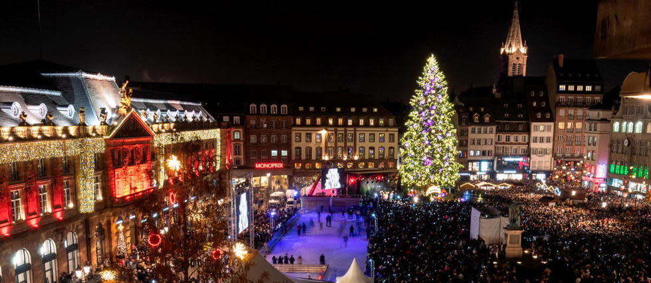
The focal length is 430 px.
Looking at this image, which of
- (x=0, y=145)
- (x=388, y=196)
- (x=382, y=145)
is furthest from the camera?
(x=382, y=145)

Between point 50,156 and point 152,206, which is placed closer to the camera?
point 152,206

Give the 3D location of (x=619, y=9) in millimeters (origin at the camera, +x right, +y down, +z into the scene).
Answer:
(1547, -695, 2258)

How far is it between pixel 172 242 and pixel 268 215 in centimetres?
2652

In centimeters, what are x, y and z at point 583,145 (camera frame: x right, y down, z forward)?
(4457, 63, 7412)

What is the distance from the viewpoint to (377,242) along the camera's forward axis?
29172 mm

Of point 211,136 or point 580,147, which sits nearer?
point 211,136

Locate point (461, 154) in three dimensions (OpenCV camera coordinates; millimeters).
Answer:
(23174, 2204, 72938)

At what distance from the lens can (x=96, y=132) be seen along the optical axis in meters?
31.6

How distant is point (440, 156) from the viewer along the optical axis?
46.6 meters

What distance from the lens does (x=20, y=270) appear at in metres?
24.8

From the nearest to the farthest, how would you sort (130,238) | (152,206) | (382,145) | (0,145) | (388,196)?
(152,206)
(0,145)
(130,238)
(388,196)
(382,145)

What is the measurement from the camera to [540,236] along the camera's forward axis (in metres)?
28.5

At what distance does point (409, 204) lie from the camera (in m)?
40.1

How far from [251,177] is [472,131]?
182ft

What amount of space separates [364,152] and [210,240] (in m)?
56.6

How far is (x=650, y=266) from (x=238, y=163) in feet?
176

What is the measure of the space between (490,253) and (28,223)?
27338 millimetres

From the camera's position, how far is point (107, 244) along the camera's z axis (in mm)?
32000

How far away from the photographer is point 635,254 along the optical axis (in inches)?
940

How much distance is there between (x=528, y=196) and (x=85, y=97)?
44091 millimetres

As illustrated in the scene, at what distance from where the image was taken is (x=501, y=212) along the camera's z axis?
27750mm

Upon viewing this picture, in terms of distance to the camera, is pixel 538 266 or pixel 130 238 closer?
pixel 538 266
